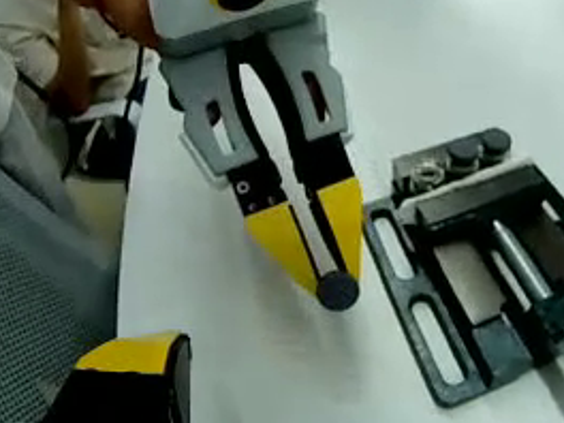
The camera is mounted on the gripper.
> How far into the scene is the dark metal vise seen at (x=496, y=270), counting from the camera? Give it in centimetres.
The camera is separated from the dark metal vise seen at (x=496, y=270) by 23.3 cm.
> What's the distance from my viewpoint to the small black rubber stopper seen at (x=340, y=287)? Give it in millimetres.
The camera is separated from the small black rubber stopper seen at (x=340, y=287) by 204 mm.
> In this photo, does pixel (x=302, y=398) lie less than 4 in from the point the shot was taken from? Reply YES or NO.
NO.
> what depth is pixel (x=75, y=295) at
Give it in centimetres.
Pixel (x=75, y=295) sits 30.9 cm from the camera.
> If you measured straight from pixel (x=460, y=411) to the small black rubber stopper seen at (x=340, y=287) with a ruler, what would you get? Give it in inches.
The actual distance between pixel (x=460, y=411) and the small black rubber stopper seen at (x=340, y=287) is close to 3.9 in.
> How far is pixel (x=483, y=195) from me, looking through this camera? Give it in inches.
Pixel (x=483, y=195) appears at a camera distance of 9.7 in.
